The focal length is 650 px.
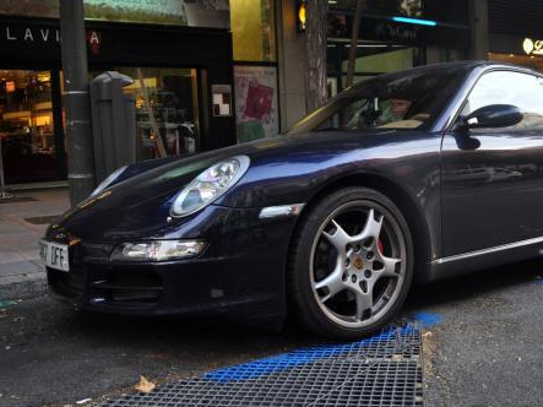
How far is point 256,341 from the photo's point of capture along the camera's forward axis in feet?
11.1

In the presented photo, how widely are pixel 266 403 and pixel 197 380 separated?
42cm

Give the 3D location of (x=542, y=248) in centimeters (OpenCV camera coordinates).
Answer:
(172, 28, 407)

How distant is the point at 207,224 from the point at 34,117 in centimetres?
926

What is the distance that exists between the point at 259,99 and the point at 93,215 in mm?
9920

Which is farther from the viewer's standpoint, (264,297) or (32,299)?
(32,299)

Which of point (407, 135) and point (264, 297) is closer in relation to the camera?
point (264, 297)

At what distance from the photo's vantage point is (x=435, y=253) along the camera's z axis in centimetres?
357

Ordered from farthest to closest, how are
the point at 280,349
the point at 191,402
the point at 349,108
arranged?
1. the point at 349,108
2. the point at 280,349
3. the point at 191,402

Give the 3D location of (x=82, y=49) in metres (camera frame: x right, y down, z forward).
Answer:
(-1.47, -1.21, 5.18)

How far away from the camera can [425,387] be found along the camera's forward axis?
8.80ft

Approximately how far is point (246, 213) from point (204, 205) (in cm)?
20

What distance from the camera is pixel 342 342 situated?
3.31m

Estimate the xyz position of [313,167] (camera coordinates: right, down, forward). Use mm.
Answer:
(205, -177, 3194)

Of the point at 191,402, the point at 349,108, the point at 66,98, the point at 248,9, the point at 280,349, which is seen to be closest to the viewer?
the point at 191,402

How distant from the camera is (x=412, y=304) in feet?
13.1

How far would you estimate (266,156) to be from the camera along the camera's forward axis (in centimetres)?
322

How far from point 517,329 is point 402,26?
12183 mm

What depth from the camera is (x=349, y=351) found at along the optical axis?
3.19 m

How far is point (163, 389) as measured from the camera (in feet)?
9.31

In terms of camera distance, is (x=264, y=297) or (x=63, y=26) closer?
(x=264, y=297)

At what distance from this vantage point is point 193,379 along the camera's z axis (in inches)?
115

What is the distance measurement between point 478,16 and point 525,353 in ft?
47.6
